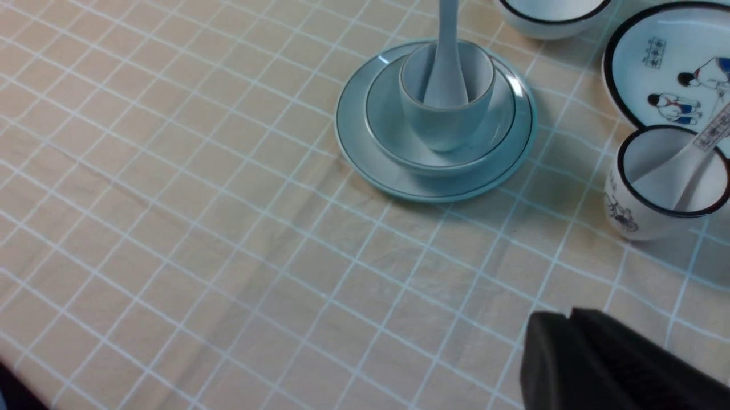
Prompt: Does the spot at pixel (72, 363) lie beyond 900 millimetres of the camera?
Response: no

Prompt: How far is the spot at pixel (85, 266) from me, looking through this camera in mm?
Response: ~450 millimetres

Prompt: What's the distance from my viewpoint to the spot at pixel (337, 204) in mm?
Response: ~459 millimetres

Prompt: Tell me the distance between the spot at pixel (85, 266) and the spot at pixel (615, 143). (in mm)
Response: ~479 millimetres

